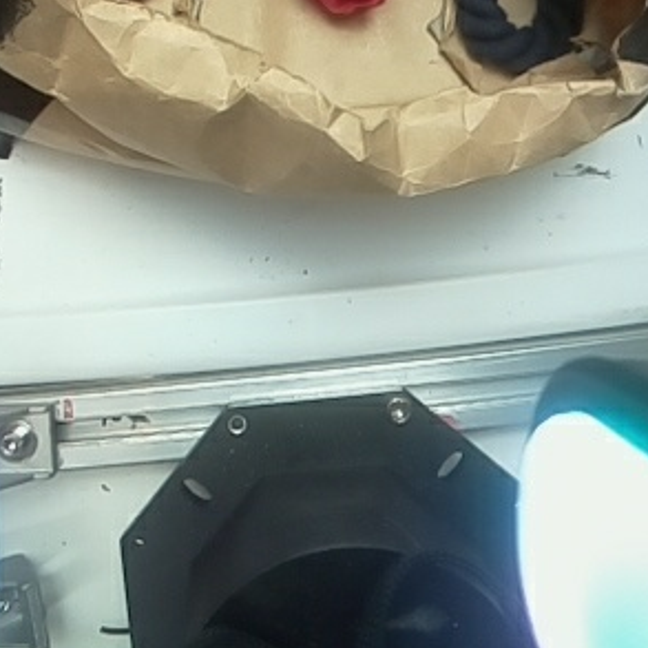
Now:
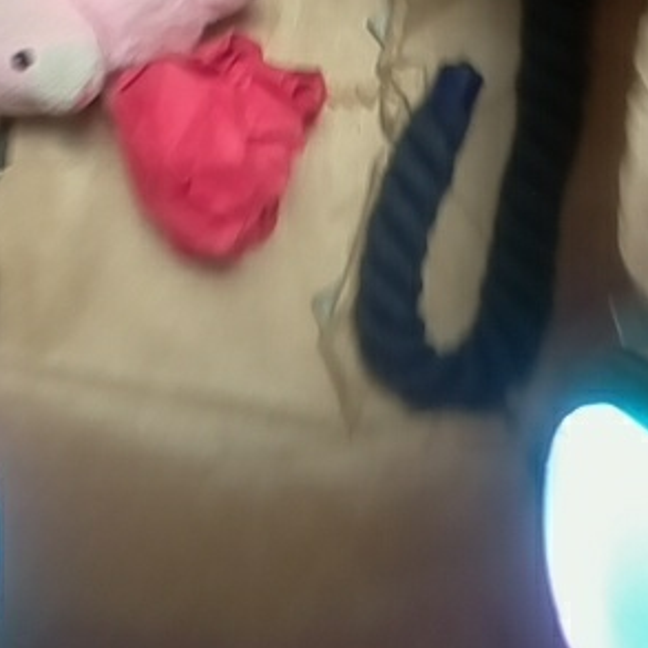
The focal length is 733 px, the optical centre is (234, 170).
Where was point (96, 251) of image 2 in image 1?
[279, 30]
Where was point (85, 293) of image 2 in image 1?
[279, 58]
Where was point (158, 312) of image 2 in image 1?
[329, 59]
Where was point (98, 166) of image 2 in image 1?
out of view
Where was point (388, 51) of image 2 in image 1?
out of view
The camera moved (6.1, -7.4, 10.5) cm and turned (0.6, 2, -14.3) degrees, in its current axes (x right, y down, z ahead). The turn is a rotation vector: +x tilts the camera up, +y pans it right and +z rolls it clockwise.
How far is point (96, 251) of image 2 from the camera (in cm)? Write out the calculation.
Same point in image 1: (279, 30)
Lens distortion: small
Corrected for the turn = (279, 30) rotated by (-0.6, -2, 14.3) degrees = (286, 50)
Disparity in y = 50 - 251 = -201 px
Pixels from centre = 50 - 170 = -120 px
Depth = (focal length × move down - pixels from centre × move ahead) / disparity = (733 × (-7.4) - (-120) × 10.5) / (-201) = (-5424.2 - (-1260)) / (-201) = -4164.2 / (-201) = 20.7 cm
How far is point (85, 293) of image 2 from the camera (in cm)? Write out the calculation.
Same point in image 1: (279, 58)
Lens distortion: small
Corrected for the turn = (279, 58) rotated by (-0.6, -2, 14.3) degrees = (279, 77)
Disparity in y = 77 - 293 = -216 px
Pixels from centre = 77 - 170 = -93 px
Depth = (focal length × move down - pixels from centre × move ahead) / disparity = (733 × (-7.4) - (-93) × 10.5) / (-216) = (-5424.2 - (-976.5)) / (-216) = -4447.7 / (-216) = 20.6 cm
